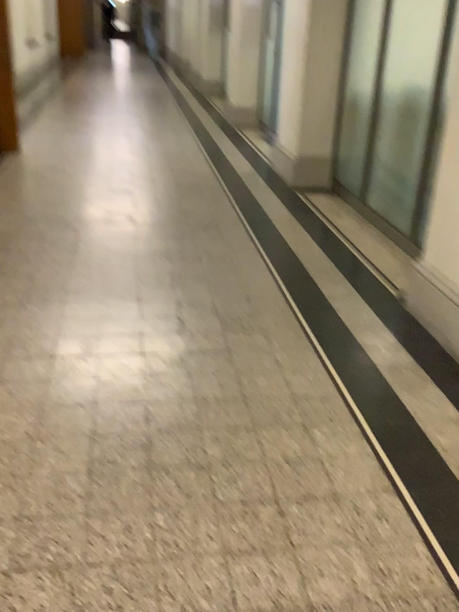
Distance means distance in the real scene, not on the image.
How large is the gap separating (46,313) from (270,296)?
1.20 meters

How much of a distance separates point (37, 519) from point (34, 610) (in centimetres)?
33

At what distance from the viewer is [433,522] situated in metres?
2.04

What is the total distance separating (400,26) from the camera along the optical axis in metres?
4.35

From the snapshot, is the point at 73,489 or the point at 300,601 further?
the point at 73,489

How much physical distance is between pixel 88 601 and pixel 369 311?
2228mm

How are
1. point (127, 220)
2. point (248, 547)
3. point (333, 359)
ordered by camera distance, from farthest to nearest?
point (127, 220) → point (333, 359) → point (248, 547)

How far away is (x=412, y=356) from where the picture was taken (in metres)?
3.04

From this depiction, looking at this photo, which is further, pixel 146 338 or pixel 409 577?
pixel 146 338

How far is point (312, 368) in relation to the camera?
2889mm

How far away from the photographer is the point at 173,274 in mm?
3828

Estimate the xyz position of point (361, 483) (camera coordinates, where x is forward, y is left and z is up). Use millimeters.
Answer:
(2199, -445, -600)

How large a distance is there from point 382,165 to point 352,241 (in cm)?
66

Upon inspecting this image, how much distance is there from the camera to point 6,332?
308 centimetres

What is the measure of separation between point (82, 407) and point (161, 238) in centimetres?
206

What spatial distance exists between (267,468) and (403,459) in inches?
19.6

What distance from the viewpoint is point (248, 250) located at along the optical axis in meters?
4.27

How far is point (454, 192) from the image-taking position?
3012 millimetres

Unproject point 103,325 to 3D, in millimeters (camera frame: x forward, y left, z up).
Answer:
(3181, 619, -99)

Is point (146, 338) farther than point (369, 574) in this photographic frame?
Yes

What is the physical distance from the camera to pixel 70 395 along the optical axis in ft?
8.56

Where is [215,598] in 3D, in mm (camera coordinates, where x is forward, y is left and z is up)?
(1751, 37, -784)

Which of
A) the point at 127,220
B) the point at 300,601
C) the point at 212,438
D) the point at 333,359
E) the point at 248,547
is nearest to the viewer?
the point at 300,601
